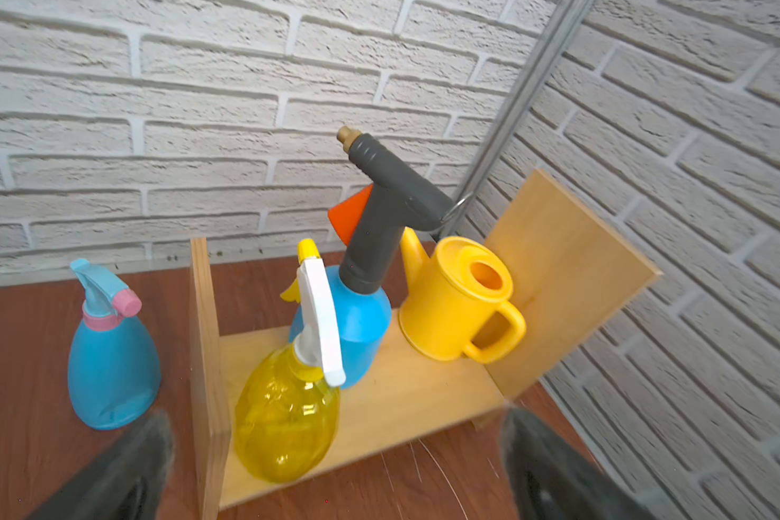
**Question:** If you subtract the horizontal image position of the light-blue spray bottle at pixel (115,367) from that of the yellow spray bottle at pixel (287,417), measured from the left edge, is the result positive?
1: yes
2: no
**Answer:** 1: yes

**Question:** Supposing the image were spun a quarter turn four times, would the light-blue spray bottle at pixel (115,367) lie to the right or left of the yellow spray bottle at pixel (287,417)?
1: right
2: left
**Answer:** 2: left

